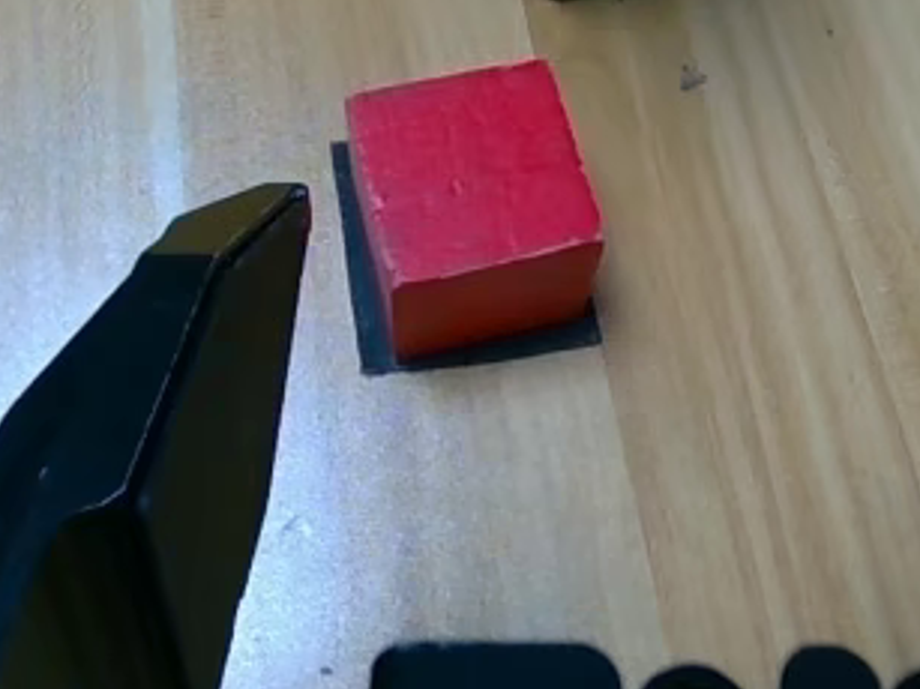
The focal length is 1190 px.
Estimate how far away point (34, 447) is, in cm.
8.2
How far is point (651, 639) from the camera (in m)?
0.219
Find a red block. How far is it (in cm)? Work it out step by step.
Location: (471, 181)
Edges: (447, 75), (509, 334)
Span in the image = √((509 - 447)² + (334 - 75)²) = 266 px
True span ≈ 5.4 cm
Distance = focal length · true span / span in the image = 1190 · 5.4 / 266 = 24.2 cm
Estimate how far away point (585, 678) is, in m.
0.061
